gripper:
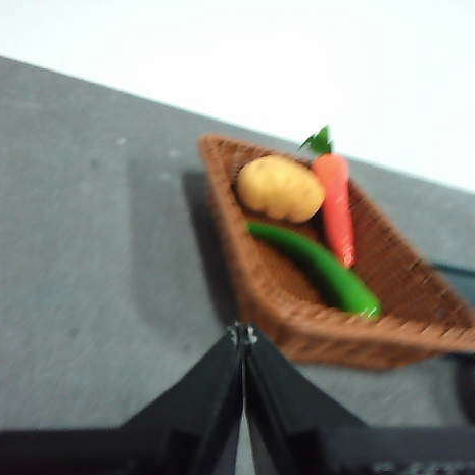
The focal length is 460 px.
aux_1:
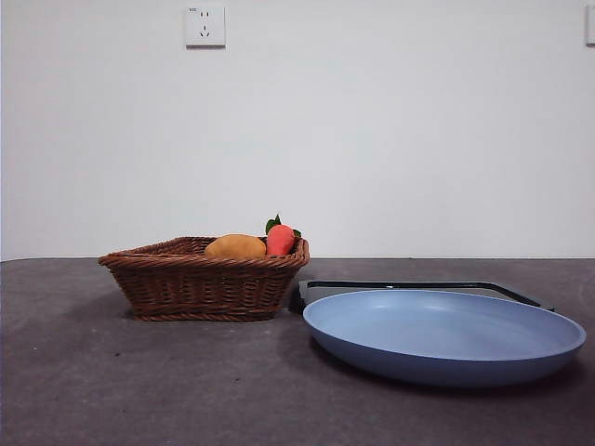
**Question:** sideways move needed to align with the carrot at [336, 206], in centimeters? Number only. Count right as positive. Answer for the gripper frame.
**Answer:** +9.6

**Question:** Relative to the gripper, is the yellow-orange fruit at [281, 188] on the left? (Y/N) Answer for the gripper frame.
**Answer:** N.

